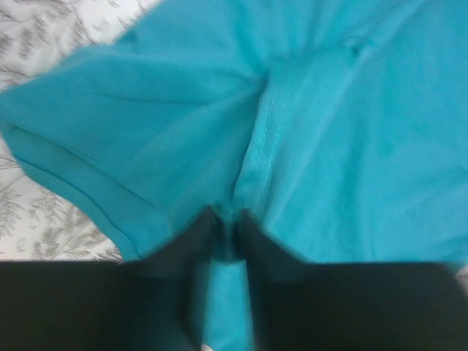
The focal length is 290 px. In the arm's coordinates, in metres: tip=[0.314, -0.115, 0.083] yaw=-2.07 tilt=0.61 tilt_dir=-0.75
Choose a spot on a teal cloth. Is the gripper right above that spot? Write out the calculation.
Teal cloth: at (314, 115)
Spot straight below the gripper: (212, 181)
Offset right in the image ≈ 0.070 m
Offset up in the image ≈ 0.046 m
Image right, in the arm's axes = (cos(yaw), sin(yaw)) = (cos(-2.07), sin(-2.07)) = (-0.479, -0.878)
Image up, in the arm's axes = (-sin(yaw), cos(yaw)) = (0.878, -0.479)
Move = offset right * image right + offset up * image up = 0.070 * (-0.479, -0.878) + 0.046 * (0.878, -0.479) = (0.007, -0.083) m
Target = tip + move = (0.314, -0.115) + (0.007, -0.083) = (0.321, -0.198) m
Distance to move = sqrt(0.007^2 + (-0.083)^2) = 0.083 m
Lined up (within 0.02 m)? 0.083 >= 0.02, so no
